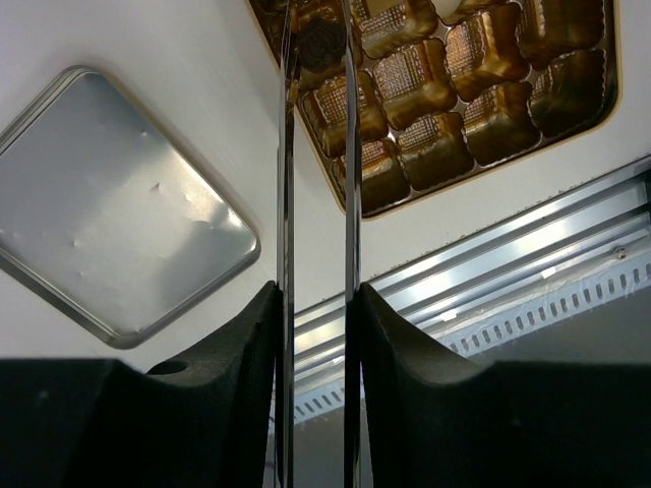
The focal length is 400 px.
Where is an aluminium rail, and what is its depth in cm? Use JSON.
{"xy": [488, 275], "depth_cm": 35.7}
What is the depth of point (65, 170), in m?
0.297
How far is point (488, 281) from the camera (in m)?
0.360
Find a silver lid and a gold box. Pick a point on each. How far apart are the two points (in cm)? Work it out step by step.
Silver lid: pixel (112, 203), depth ≈ 31.1 cm
Gold box: pixel (478, 170), depth ≈ 25.4 cm
Difference across the image ≈ 26.6 cm
Depth difference = 31.1 − 25.4 = 5.7 cm
Total distance = √(difference across the image² + depth difference²) = √(26.6² + 5.7²) = 27.2 cm
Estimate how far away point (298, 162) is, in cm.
30.2
